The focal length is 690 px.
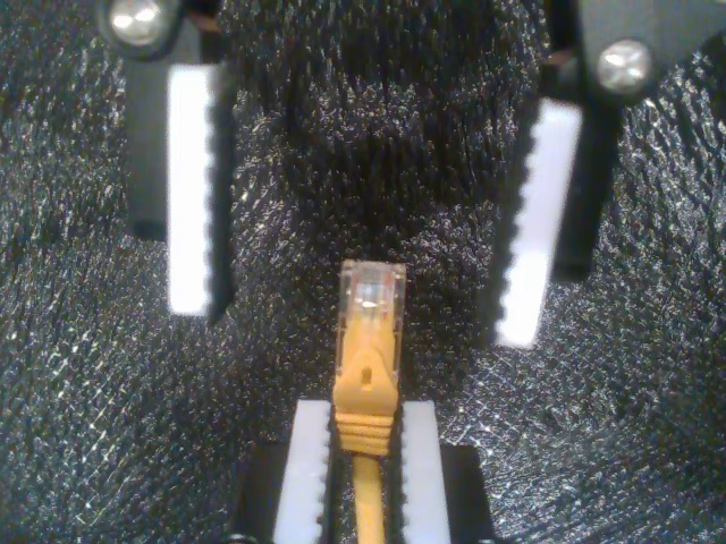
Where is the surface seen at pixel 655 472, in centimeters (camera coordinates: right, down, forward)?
(15.8, 11.3, 38.7)

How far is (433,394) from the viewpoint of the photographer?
39.5 cm

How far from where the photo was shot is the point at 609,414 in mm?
391

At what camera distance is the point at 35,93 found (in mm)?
402

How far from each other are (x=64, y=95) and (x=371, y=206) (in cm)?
18.9

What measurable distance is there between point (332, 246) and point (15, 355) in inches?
7.70

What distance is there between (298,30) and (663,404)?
0.962 ft

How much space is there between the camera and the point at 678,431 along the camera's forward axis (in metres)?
0.39

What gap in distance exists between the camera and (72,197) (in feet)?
1.32

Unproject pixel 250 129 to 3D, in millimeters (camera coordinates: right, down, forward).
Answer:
(-69, -80, 395)

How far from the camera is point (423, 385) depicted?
15.57 inches

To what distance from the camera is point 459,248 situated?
39.2cm

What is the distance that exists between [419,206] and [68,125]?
20.7 cm

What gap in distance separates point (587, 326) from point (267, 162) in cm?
20.4

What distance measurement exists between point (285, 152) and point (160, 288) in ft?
0.35

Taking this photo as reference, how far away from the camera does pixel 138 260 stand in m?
0.40

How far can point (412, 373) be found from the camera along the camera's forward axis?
39.6 centimetres

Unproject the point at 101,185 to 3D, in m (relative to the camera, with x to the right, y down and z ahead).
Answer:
(-0.155, -0.049, 0.401)
